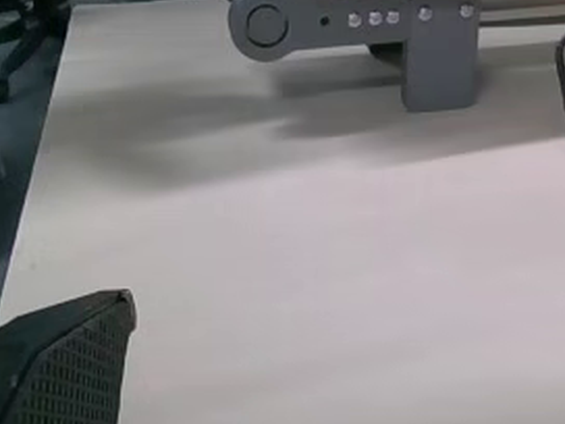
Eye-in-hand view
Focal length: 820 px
What distance separates the spot at x=416, y=13 from the camera?
=> Roughly 46.0 cm
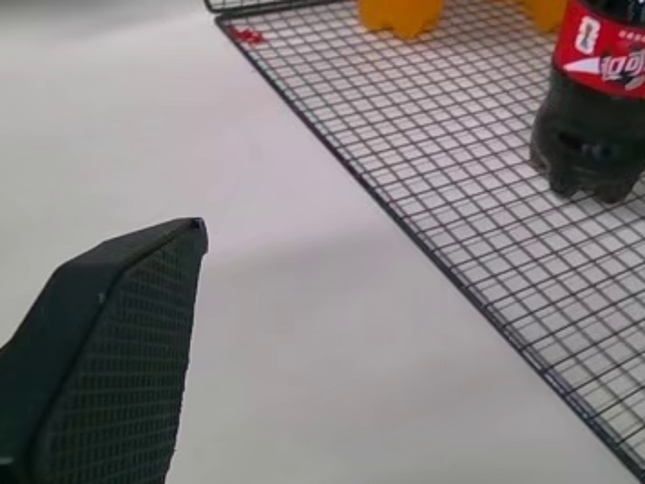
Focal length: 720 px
What distance separates the spot at x=452, y=329 from the camera?
=> Roughly 28.9 cm
